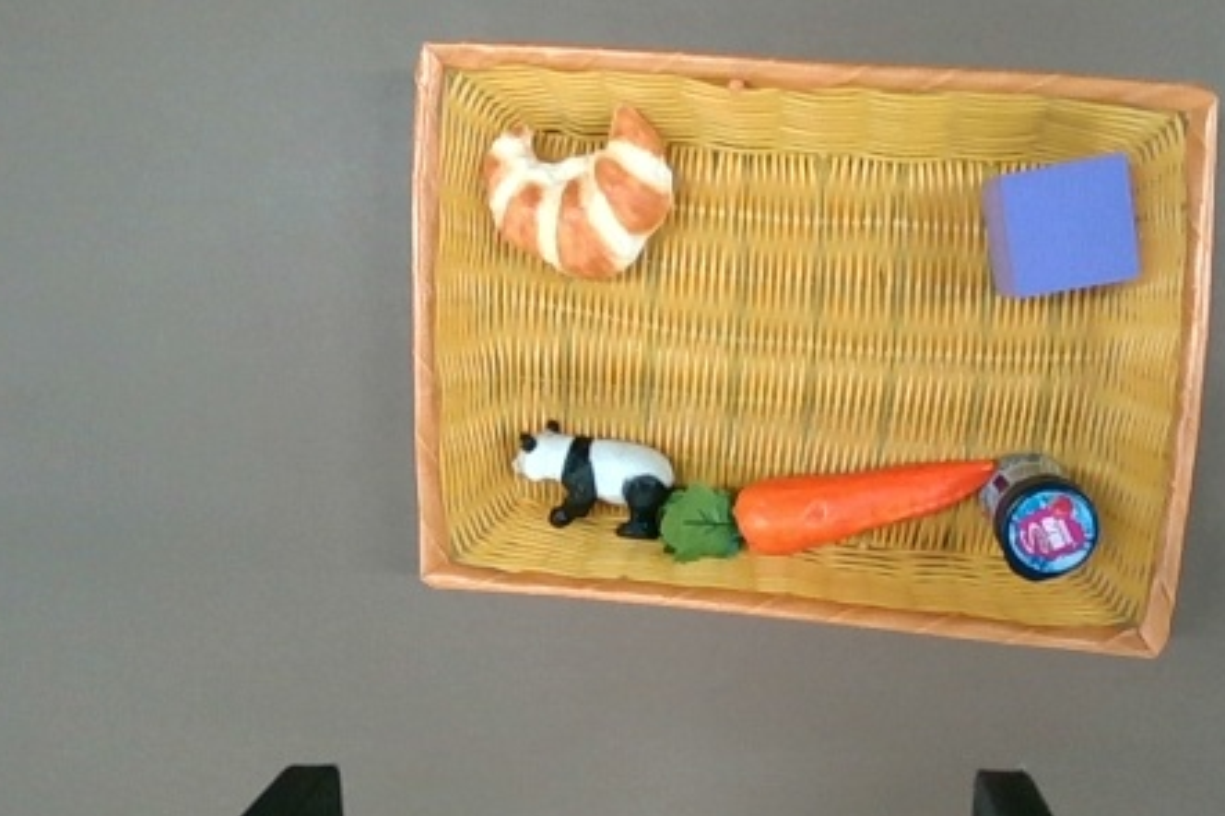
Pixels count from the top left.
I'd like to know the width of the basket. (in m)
0.277 m
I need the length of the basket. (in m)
0.398 m
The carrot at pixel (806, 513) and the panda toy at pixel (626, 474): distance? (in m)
0.100 m
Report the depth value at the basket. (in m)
0.598 m
